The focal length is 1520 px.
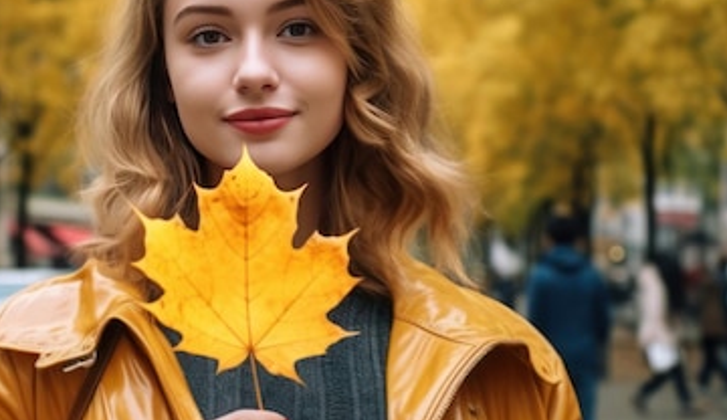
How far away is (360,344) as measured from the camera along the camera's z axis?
2072 mm

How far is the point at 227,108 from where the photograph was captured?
77.2 inches

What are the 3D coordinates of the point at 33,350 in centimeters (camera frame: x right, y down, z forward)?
(-41, 17, 187)

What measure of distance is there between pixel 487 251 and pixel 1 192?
17.8 meters

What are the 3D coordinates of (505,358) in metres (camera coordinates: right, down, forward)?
(0.19, 0.20, 2.05)

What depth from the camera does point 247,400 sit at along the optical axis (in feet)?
6.47

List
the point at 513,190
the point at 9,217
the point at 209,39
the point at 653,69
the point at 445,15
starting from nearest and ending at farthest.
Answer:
the point at 209,39 < the point at 653,69 < the point at 445,15 < the point at 513,190 < the point at 9,217

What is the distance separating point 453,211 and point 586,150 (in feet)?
101

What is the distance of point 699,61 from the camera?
21924 millimetres

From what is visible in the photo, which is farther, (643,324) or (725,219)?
(725,219)

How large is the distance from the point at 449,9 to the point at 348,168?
28240 mm

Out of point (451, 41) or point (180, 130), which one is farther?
point (451, 41)

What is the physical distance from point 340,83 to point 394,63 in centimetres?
14

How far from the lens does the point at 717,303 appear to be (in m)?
20.3

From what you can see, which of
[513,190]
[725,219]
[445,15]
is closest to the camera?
[445,15]

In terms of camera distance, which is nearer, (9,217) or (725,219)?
(9,217)

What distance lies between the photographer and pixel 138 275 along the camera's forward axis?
201 centimetres

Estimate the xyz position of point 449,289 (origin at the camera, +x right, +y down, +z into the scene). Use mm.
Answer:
(121, 113, 2159)

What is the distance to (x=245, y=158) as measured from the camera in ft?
5.63

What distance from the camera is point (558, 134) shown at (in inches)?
1216

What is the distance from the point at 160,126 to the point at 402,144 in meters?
0.35

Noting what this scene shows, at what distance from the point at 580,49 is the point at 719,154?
14.3 m

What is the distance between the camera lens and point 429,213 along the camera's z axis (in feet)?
7.28
